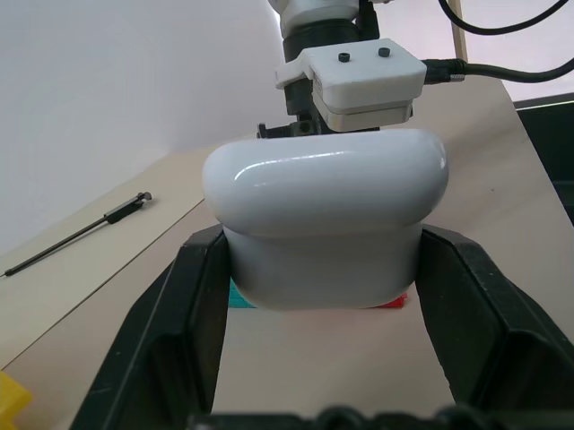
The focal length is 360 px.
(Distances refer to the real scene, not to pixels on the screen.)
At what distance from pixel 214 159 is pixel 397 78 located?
9.1 cm

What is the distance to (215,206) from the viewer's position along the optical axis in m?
0.076

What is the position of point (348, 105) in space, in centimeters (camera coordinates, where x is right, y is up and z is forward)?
(2.4, 4.4, 13.8)

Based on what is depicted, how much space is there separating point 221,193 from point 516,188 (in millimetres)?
239

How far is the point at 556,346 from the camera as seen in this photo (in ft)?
0.192

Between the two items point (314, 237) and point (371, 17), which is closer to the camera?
point (314, 237)

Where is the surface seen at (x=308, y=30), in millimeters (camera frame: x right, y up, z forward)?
(11, 107, 199)

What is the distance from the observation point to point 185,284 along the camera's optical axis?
6.9cm

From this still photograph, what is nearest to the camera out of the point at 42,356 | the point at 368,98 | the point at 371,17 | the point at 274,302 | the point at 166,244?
the point at 274,302

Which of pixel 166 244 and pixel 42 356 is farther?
pixel 166 244

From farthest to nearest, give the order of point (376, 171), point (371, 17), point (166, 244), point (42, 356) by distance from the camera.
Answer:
point (166, 244) → point (42, 356) → point (371, 17) → point (376, 171)

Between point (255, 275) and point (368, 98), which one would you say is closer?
point (255, 275)

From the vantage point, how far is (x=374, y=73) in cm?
13.5

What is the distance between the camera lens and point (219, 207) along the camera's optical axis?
76mm

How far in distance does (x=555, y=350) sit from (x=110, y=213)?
562 millimetres

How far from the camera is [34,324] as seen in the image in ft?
1.051

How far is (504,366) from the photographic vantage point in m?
0.063

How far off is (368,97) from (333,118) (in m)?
0.017

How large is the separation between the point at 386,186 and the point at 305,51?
4.34 inches

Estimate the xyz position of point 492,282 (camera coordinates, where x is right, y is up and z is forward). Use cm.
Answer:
(3.9, -1.3, 6.7)

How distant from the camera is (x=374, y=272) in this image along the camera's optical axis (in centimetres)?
8.7

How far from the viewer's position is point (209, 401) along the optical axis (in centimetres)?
7.2

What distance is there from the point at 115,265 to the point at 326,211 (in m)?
0.371
